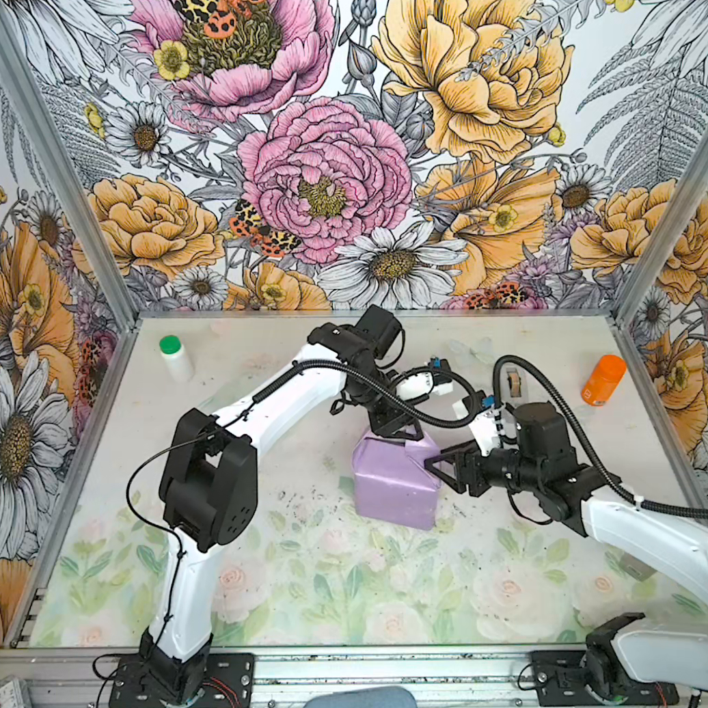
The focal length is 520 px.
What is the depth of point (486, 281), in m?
1.223
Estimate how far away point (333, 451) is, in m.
1.018
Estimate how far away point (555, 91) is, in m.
0.905
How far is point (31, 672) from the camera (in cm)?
77.9
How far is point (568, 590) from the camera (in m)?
0.839
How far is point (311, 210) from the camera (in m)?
1.079
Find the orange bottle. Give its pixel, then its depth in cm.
(605, 376), 102.0 cm
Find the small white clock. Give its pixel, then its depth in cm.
(7, 704), 71.4 cm
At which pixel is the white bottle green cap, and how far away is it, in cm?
(174, 355), 105.7 cm
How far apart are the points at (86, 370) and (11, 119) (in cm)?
48.3
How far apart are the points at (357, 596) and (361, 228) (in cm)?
71.6
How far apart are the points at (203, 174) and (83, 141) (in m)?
0.219
